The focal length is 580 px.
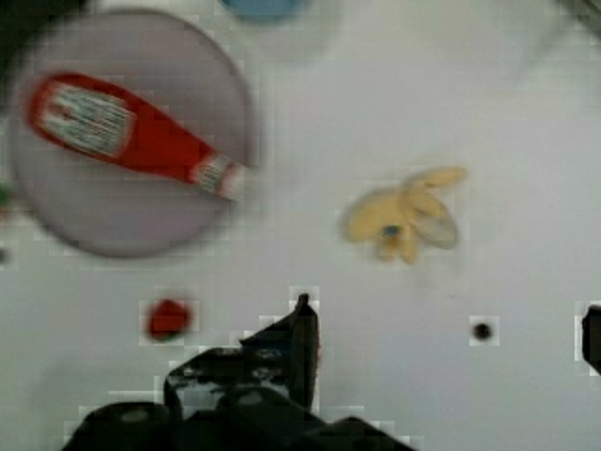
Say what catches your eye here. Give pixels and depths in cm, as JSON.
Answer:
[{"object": "banana", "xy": [402, 220], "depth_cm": 59.7}]

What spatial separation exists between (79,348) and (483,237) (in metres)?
0.43

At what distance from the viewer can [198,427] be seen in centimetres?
10.3

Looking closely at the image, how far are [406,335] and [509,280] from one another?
122 mm

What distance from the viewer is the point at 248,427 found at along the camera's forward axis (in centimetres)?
9.5

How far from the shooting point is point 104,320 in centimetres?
60.5

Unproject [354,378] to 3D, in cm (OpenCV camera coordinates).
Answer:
(5.5, 15.7, 59.4)

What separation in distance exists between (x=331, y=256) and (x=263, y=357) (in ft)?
1.57

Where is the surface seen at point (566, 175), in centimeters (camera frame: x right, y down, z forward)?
(27.9, -5.2, 59.3)

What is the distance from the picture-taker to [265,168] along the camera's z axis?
607mm

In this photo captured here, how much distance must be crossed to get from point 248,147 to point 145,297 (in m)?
0.19

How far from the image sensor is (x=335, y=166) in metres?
0.60

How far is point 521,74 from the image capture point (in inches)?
23.49

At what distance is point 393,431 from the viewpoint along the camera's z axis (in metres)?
0.59

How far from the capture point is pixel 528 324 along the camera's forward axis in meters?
0.59
